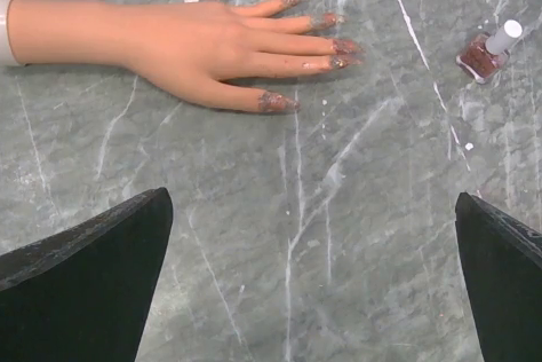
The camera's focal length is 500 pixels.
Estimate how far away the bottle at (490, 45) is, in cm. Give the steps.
Physical span ≈ 3.6 cm
Endpoints: (479, 34), (507, 62)
Apparent span = √((507 - 479)² + (62 - 34)²) = 40 px
Depth = focal length · physical span / apparent span = 500 · 3.6 / 40 = 45.0 cm
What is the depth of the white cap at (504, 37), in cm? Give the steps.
Physical span ≈ 3.3 cm
Endpoints: (489, 52), (519, 24)
Apparent span = √((519 - 489)² + (52 - 24)²) = 41 px
Depth = focal length · physical span / apparent span = 500 · 3.3 / 41 = 40.2 cm
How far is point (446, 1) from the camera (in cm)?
46.4
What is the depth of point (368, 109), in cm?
40.9
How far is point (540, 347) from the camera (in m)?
0.090
